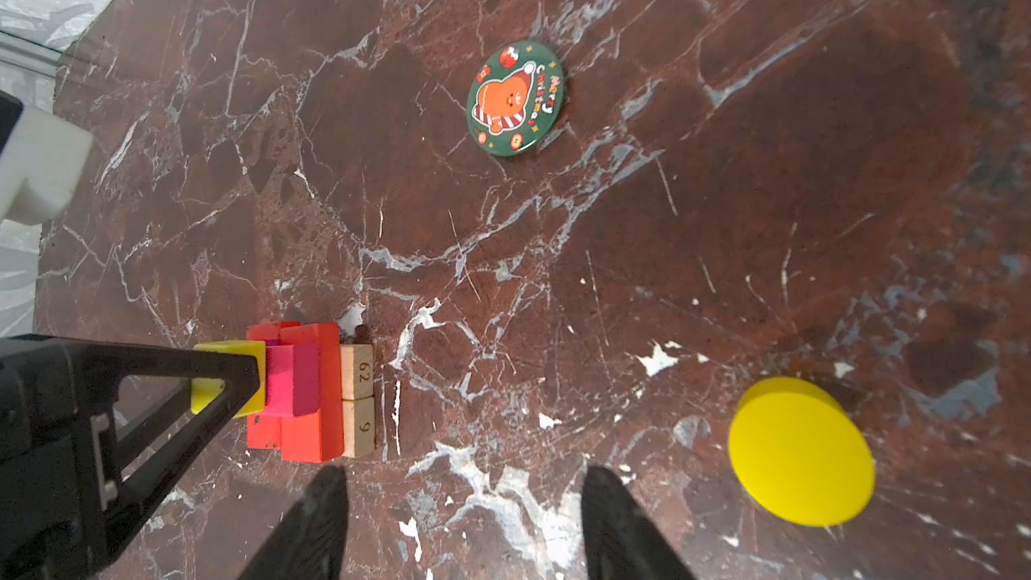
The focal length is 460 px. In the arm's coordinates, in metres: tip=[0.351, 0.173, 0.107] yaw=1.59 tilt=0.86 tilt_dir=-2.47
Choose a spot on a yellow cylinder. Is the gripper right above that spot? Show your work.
Yellow cylinder: at (800, 450)
Where the gripper would land: (603, 409)
Offset right in the picture ≈ 0.060 m
Offset up in the picture ≈ 0.001 m
Picture right, in the arm's axes = (cos(yaw), sin(yaw)) = (cos(1.59), sin(1.59)) = (-0.019, 1.000)
Picture up, in the arm's axes = (-sin(yaw), cos(yaw)) = (-1.000, -0.019)
Move = offset right * picture right + offset up * picture up = 0.060 * (-0.019, 1.000) + 0.001 * (-1.000, -0.019) = (-0.002, 0.060) m
Goal = tip + move = (0.351, 0.173) + (-0.002, 0.060) = (0.349, 0.233) m
Distance to move = sqrt((-0.002)^2 + 0.060^2) = 0.060 m
Lined up (within 0.02 m)? 0.060 >= 0.02, so no
